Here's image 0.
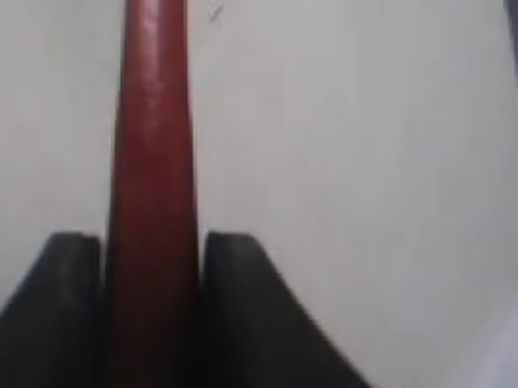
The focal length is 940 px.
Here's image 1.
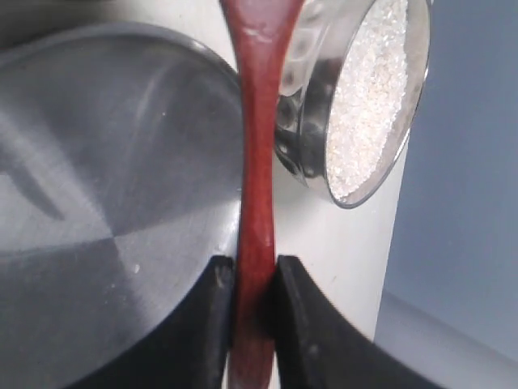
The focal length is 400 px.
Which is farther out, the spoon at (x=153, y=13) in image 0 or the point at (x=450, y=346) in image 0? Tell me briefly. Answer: the point at (x=450, y=346) in image 0
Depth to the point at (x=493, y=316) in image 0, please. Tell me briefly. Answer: Estimated at 28 inches.
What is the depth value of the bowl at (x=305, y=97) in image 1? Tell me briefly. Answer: Estimated at 8 inches.
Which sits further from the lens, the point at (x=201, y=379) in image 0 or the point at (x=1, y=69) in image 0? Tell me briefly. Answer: The point at (x=1, y=69) in image 0 is more distant.
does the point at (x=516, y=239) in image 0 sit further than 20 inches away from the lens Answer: yes
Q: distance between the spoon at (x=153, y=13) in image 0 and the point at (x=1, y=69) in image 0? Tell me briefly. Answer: ~7 inches
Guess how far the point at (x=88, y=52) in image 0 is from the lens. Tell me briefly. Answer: It's 12 inches away.
